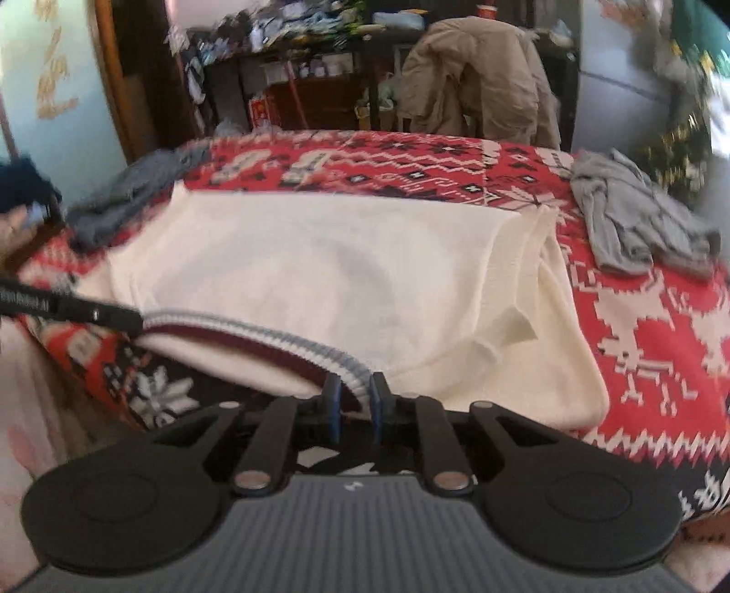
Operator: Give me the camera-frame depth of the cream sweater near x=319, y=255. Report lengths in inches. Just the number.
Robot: 10.2
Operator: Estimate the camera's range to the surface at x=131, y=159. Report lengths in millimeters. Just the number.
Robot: 1492
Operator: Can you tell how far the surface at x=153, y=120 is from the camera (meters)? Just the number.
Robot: 2.240
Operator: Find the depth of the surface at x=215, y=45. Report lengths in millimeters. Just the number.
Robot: 1627
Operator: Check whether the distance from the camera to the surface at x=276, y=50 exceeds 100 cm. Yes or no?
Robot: yes
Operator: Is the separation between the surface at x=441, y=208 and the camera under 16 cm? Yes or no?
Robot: no
